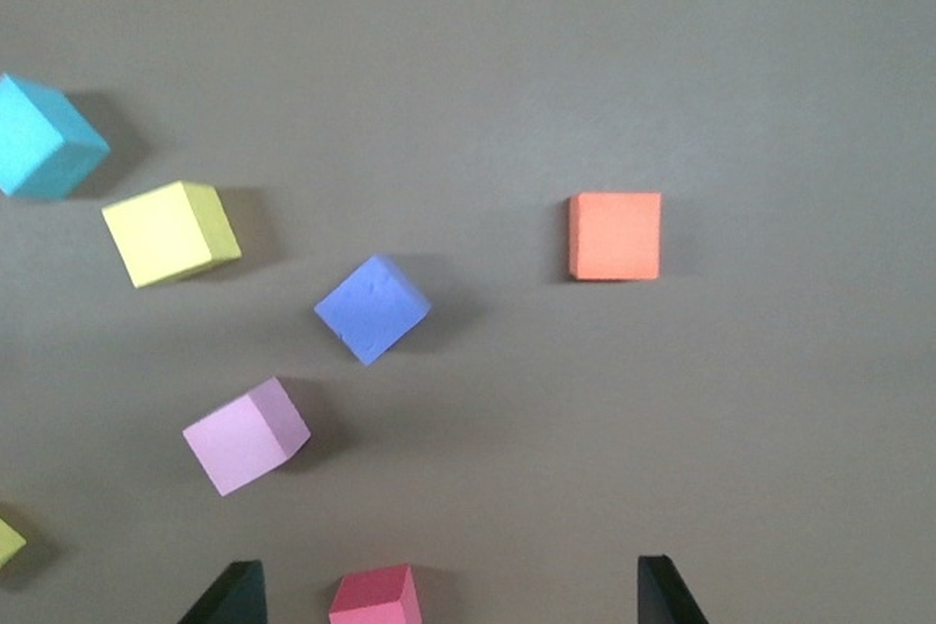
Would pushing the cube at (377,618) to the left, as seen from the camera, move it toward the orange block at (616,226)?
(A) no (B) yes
A
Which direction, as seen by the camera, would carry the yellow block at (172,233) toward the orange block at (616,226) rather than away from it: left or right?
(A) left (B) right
B
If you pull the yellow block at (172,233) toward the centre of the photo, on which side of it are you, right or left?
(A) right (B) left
A
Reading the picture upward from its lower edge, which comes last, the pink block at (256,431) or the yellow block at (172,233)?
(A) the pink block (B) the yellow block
B
